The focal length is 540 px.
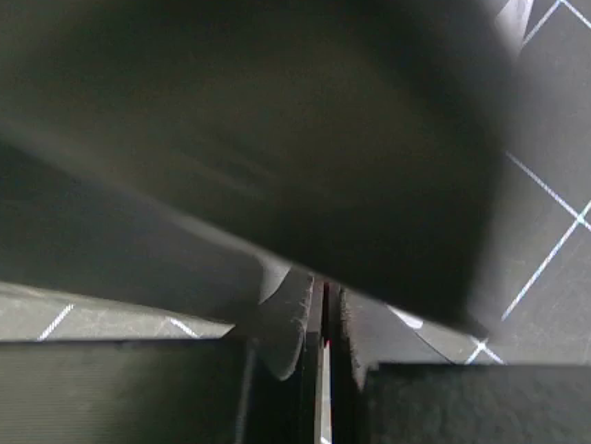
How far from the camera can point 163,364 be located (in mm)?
35

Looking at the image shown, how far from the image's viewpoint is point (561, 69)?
0.345 m

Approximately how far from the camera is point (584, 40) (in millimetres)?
346

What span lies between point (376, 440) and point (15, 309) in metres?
0.336

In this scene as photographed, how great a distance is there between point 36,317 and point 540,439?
0.345 meters

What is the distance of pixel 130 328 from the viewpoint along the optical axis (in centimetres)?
33.3

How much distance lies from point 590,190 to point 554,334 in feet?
0.324

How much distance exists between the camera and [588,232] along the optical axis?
0.347m

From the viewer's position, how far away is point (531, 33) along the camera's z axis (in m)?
0.345

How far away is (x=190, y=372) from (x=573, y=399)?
0.024 meters

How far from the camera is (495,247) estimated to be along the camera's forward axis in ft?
1.126

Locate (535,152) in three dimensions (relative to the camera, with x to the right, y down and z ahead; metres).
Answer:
(0.159, -0.046, 0.345)

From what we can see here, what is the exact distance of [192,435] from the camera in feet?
0.105

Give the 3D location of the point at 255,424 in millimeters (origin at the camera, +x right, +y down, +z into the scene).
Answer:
(-3, 17, 46)

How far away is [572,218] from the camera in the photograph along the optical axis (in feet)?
1.135

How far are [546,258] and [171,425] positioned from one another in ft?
1.173

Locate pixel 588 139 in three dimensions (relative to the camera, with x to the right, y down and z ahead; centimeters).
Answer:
(19.8, -5.5, 34.6)
